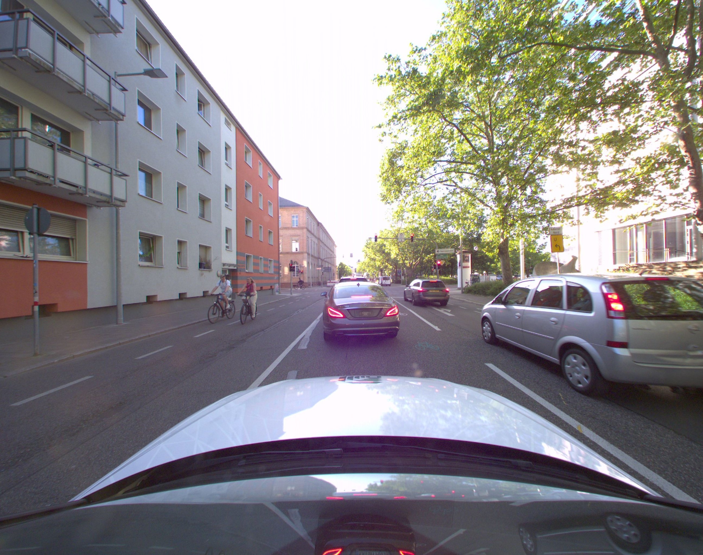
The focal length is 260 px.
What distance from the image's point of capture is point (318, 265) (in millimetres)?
56283

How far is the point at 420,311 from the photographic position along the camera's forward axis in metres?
11.7

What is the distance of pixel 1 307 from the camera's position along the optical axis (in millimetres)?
6249

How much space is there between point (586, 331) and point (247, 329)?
8.21 m

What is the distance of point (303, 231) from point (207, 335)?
3834 cm

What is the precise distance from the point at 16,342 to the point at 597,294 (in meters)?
12.1

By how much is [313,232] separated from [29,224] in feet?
153

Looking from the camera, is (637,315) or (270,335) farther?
(270,335)

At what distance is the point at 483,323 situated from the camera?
6322mm

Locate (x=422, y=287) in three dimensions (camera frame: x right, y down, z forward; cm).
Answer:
(351, 60, 1387)

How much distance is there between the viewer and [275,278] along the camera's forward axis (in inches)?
1041

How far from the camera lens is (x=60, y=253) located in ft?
26.3

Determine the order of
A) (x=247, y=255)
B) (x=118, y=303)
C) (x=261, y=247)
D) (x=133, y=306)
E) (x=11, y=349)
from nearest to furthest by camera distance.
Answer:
(x=11, y=349), (x=118, y=303), (x=133, y=306), (x=247, y=255), (x=261, y=247)

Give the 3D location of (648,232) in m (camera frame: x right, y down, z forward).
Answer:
(23.38, -3.46, 21.05)

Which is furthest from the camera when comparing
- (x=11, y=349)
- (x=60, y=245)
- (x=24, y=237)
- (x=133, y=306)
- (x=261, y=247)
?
(x=261, y=247)

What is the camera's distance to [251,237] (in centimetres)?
2065

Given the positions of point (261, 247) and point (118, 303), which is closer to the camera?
point (118, 303)

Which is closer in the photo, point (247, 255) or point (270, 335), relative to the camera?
point (270, 335)

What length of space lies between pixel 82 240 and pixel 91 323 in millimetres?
2622

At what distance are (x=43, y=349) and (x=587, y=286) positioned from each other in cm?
1040

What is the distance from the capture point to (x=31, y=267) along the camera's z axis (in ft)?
22.4

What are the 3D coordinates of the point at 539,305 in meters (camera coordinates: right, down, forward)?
(3.04, 0.48, 4.37)

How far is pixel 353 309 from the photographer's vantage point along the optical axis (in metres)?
5.75
